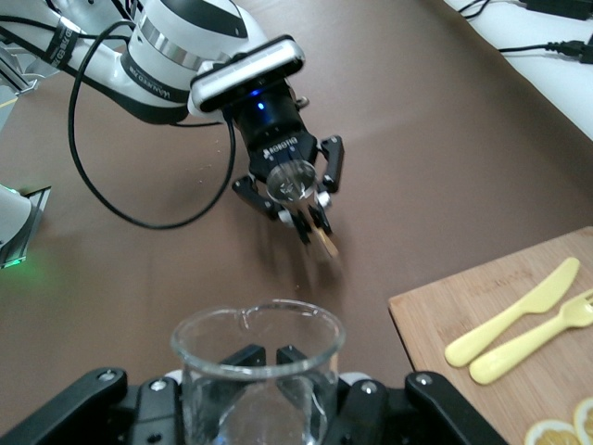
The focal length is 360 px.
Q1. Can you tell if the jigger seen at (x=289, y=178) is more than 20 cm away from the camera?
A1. Yep

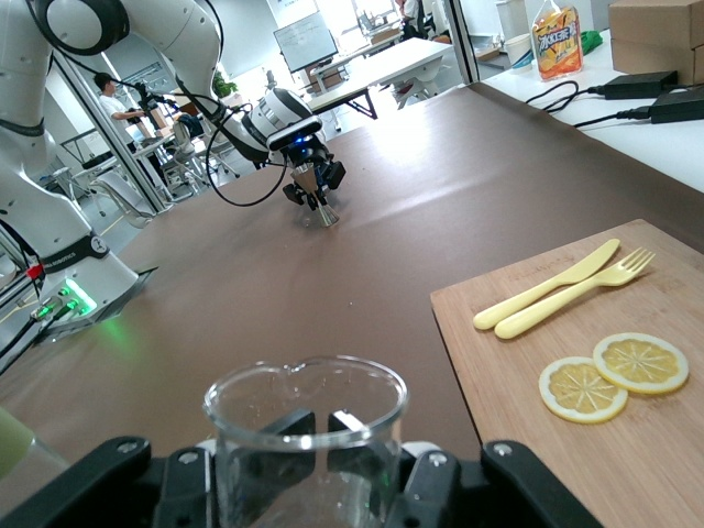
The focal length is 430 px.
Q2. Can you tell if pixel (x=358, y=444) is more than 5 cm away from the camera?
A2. Yep

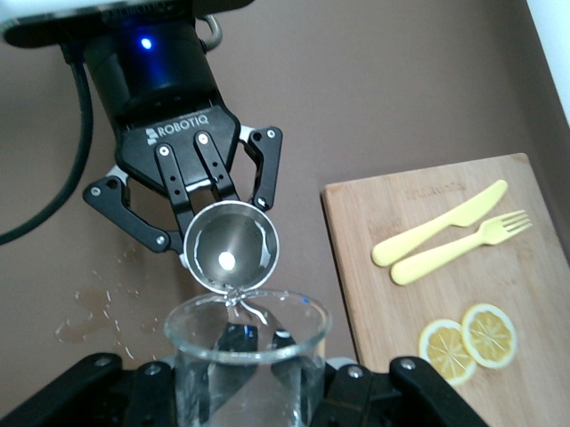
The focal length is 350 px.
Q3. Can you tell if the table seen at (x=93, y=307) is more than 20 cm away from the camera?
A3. Yep

